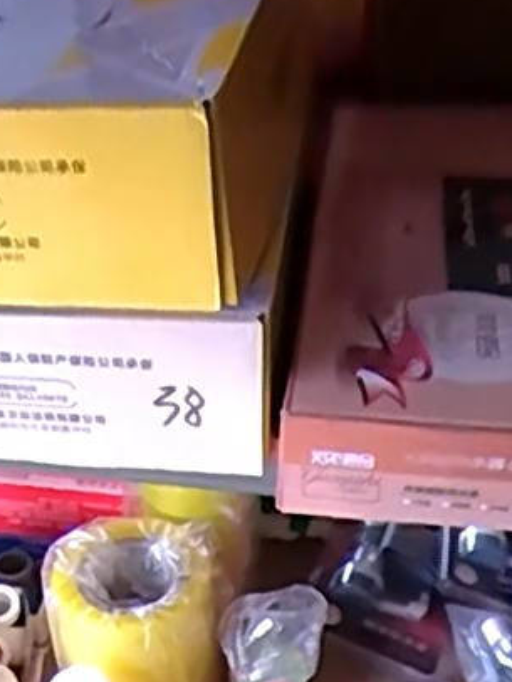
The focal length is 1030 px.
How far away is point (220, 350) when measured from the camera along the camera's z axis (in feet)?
1.41

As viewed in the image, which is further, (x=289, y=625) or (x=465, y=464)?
(x=289, y=625)

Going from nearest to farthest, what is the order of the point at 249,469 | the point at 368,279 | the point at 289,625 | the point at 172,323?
the point at 172,323 < the point at 249,469 < the point at 368,279 < the point at 289,625

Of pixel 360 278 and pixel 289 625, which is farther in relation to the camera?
pixel 289 625

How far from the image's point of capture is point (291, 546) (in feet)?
3.58

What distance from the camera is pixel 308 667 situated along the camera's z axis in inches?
32.90

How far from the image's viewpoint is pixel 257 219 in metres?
0.45

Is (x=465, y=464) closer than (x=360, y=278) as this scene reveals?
Yes

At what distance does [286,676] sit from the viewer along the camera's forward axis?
2.722 feet

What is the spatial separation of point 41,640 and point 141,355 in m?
0.56

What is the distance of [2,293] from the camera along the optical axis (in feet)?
1.41

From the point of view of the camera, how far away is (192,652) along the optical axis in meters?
0.83

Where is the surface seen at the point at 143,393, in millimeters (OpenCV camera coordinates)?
(-49, 23, 450)

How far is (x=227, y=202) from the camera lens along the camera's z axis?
40.5cm

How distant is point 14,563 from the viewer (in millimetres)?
1006

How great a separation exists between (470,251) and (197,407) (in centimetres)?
18.0

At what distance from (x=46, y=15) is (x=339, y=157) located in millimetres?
199

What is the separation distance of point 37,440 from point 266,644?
1.328 feet

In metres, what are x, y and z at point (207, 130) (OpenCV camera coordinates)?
(-0.018, -0.075, 0.379)

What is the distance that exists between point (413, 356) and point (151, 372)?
0.12 metres

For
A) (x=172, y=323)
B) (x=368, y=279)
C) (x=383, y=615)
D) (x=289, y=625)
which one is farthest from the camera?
(x=383, y=615)

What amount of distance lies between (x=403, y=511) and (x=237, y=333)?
10.7 cm

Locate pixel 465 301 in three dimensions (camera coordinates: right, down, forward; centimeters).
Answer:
(10.0, -1.8, 50.6)
